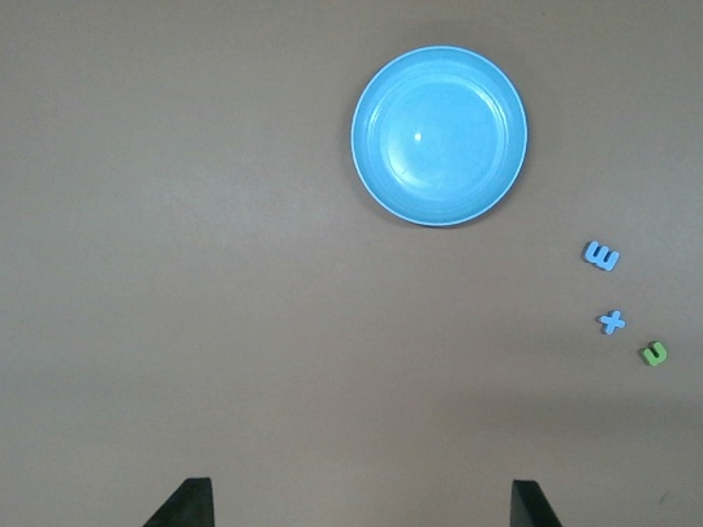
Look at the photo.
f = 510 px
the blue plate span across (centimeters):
19.9
